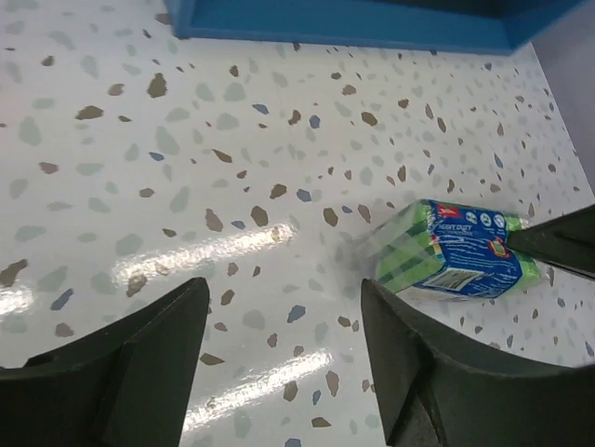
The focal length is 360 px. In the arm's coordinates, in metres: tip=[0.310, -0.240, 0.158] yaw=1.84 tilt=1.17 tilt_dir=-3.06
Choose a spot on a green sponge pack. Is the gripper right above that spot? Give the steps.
Green sponge pack: at (442, 247)
Where the gripper would land: (211, 308)
Gap right in the picture: about 0.146 m
Gap up in the picture: about 0.042 m
Picture right, in the arm's axes = (cos(yaw), sin(yaw)) = (cos(1.84), sin(1.84)) = (-0.266, 0.964)
Picture up, in the arm's axes = (-sin(yaw), cos(yaw)) = (-0.964, -0.266)
Move = gap right * picture right + gap up * picture up = 0.146 * (-0.266, 0.964) + 0.042 * (-0.964, -0.266) = (-0.079, 0.130) m
Target = tip + move = (0.310, -0.240) + (-0.079, 0.130) = (0.231, -0.110) m
Distance to move = sqrt((-0.079)^2 + 0.130^2) = 0.152 m
Lined up (within 0.02 m)? 0.152 >= 0.02, so no
